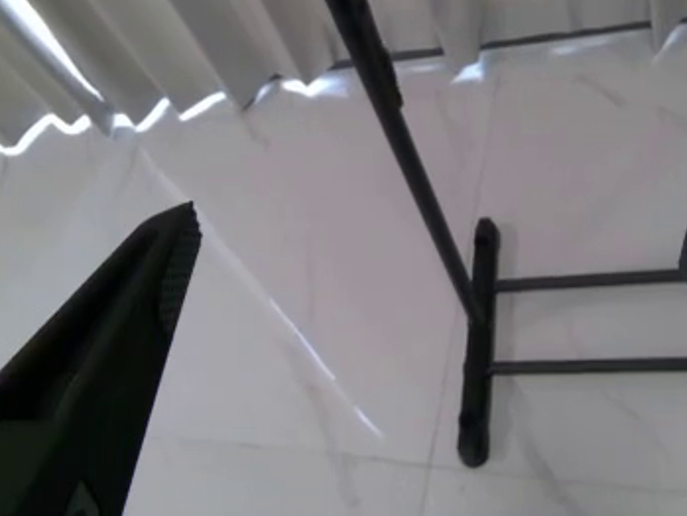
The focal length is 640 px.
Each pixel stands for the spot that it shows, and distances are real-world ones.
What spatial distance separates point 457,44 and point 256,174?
508 mm

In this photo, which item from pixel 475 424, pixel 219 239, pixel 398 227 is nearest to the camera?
pixel 475 424

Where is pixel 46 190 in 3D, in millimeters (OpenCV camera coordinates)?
(-747, -173, 1662)

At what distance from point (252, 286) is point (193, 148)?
1.582 feet

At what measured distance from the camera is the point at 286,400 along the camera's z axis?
3.388ft

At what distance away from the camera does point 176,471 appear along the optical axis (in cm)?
103.2

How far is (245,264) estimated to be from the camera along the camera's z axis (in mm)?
1245

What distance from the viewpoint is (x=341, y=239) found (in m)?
1.194

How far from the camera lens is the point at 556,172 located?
1.098 metres

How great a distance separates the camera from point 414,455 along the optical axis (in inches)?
35.33

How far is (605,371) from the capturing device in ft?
2.817

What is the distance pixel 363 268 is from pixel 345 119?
410mm

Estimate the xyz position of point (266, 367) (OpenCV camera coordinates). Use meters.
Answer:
(-0.126, 0.181, 1.085)

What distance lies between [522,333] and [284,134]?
0.738 m

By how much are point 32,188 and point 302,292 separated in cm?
93.3

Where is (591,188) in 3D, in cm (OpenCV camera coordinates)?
(41.9, -11.8, 104.8)

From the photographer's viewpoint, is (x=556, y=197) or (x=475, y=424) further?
(x=556, y=197)

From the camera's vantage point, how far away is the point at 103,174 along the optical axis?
1608 millimetres

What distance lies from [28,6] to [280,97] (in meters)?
0.593

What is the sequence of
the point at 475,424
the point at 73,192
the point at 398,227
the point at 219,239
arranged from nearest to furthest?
the point at 475,424 < the point at 398,227 < the point at 219,239 < the point at 73,192

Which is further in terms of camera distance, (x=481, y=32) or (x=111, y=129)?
(x=111, y=129)

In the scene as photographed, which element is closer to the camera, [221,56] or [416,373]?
[416,373]

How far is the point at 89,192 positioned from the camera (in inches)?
62.40
